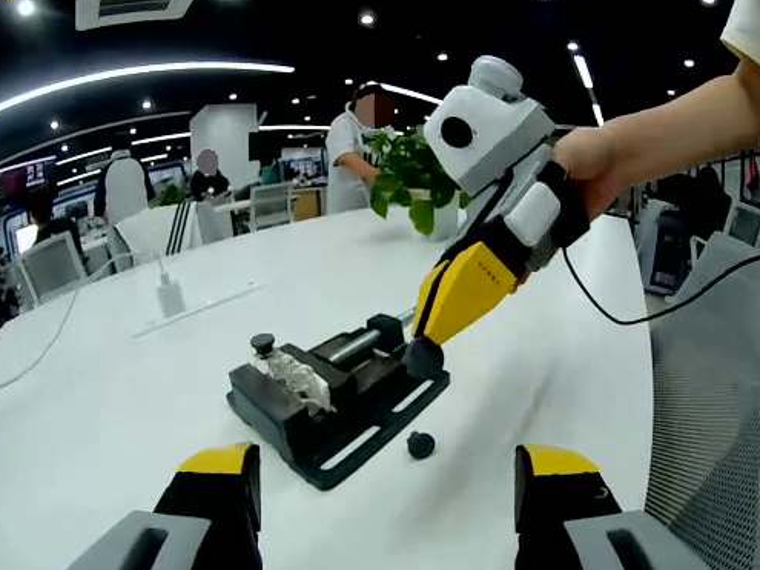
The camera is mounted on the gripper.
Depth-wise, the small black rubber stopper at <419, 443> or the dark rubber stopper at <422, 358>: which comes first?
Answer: dark rubber stopper
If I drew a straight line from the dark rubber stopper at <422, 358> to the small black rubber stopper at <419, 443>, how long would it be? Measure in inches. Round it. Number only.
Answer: 4
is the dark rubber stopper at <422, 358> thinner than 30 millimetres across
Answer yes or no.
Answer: Yes
